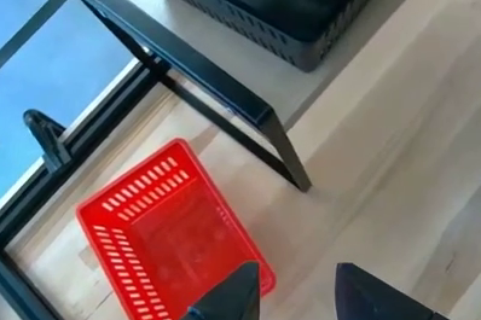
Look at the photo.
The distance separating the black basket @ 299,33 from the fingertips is 137 mm.
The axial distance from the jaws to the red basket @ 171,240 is 247 mm.
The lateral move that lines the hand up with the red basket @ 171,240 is 105 mm left.
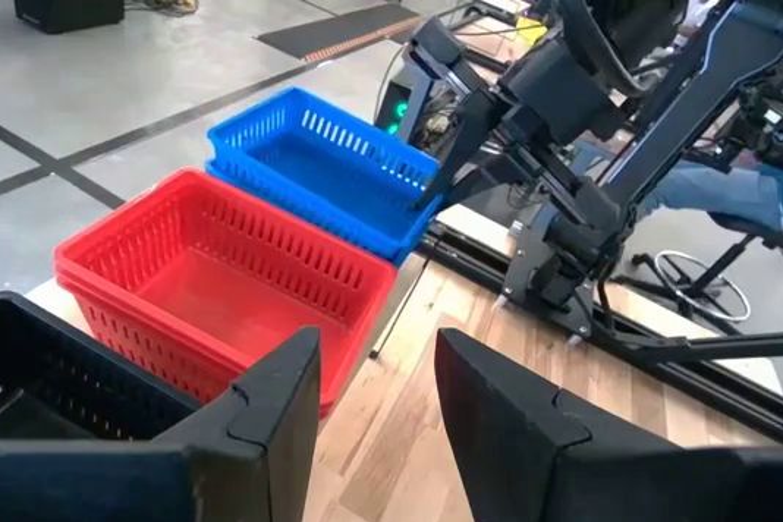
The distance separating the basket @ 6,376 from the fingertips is 215 mm.
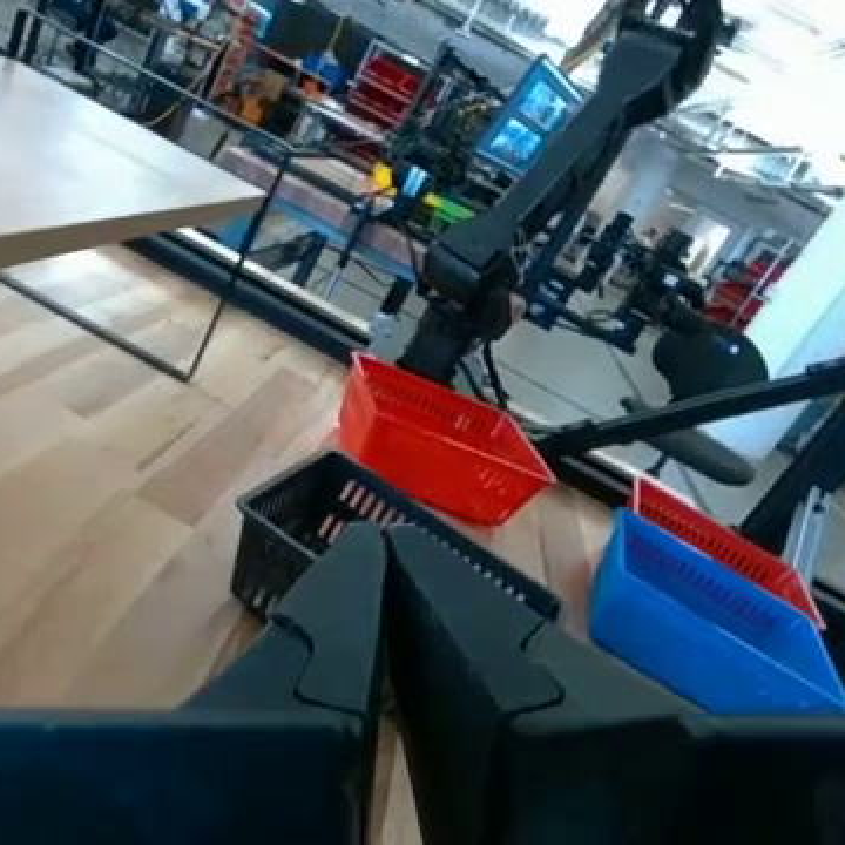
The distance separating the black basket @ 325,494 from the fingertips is 330 mm.
